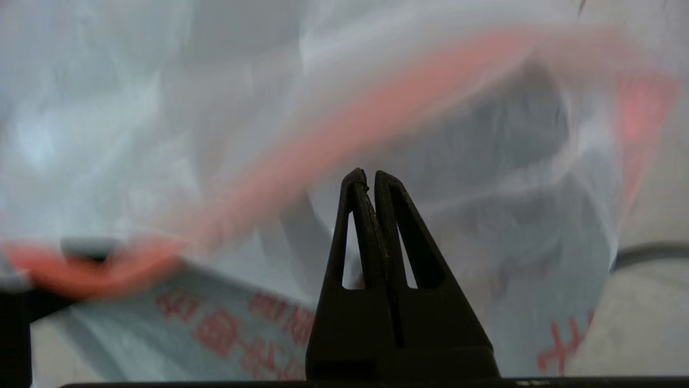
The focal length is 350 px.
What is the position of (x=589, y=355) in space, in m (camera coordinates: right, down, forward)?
(0.306, 0.201, 0.430)

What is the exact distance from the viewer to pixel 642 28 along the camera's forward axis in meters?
0.332

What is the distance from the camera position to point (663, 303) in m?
0.390

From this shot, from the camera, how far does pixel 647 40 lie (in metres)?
0.333

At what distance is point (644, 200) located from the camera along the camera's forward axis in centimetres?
36.7

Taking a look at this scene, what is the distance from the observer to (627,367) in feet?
1.378

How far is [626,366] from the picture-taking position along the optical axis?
0.421 metres

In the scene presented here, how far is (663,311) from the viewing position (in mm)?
393

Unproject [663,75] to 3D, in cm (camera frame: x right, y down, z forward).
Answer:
(31.2, -11.8, 33.6)

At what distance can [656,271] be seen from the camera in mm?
383

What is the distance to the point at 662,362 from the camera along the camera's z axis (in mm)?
408

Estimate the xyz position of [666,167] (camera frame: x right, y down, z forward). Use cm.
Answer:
(33.2, -2.8, 35.5)
